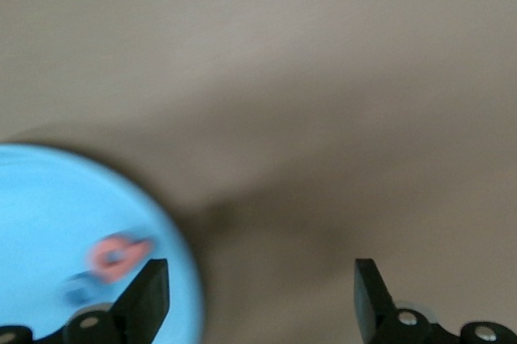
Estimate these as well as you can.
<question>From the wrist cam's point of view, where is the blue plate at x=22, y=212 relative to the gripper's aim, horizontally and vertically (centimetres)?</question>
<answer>Move 14.3 cm left and 0.7 cm up.</answer>
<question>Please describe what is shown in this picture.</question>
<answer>The picture shows a blurry view of a round blue plate with a small pink ring-shaped object on it, resting on a plain greyish-beige surface, with two black gripper fingers at the bottom edge.</answer>
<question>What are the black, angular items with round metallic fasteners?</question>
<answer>They are the fingers of a gripper.</answer>
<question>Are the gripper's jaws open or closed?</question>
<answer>They are open.</answer>
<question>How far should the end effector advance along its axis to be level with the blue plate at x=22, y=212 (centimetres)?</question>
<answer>6.1 cm or so.</answer>
